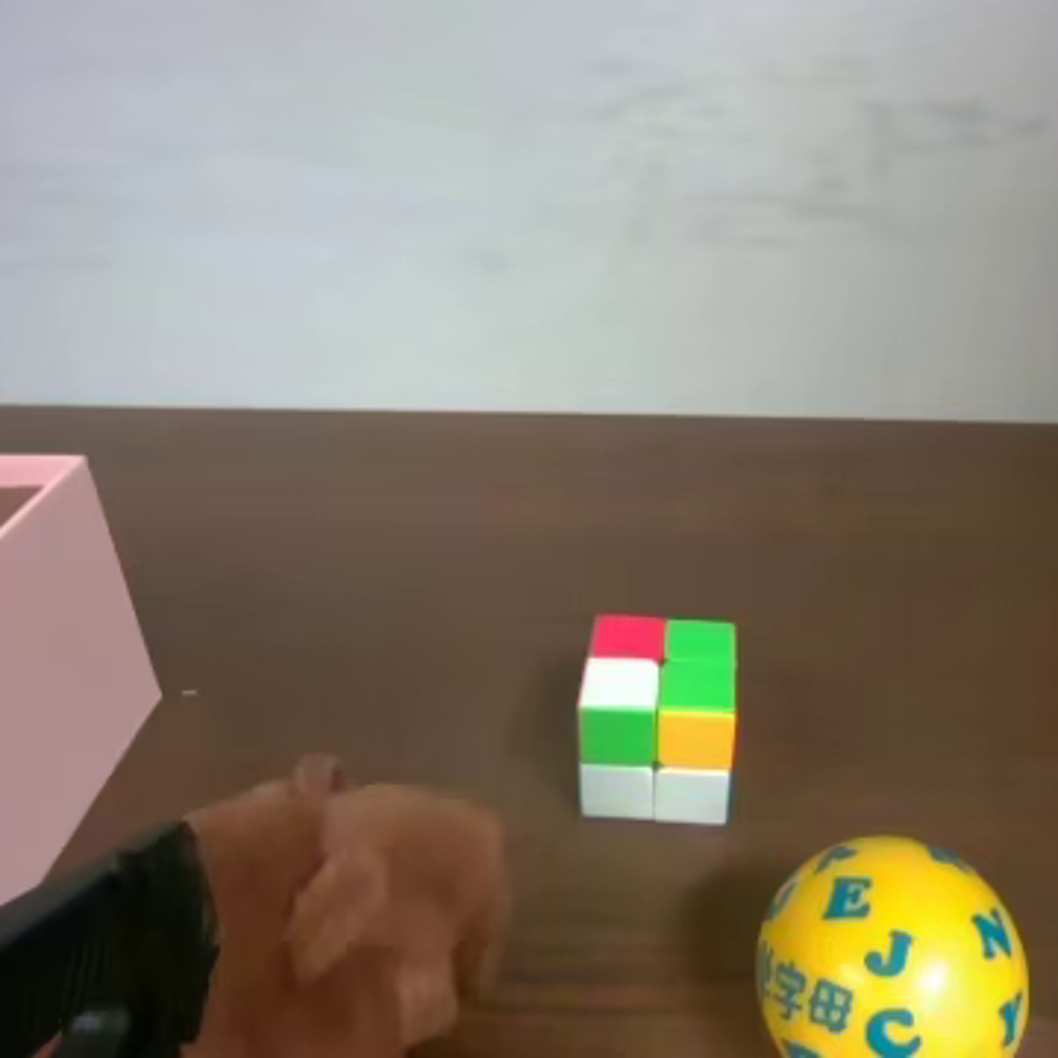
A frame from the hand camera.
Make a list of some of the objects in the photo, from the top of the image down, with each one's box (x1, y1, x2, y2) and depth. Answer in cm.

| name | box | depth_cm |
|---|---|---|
| colorful puzzle cube | [579, 614, 738, 826] | 29.8 |
| brown plush toy | [188, 755, 508, 1058] | 20.9 |
| yellow ball | [758, 838, 1032, 1058] | 21.1 |

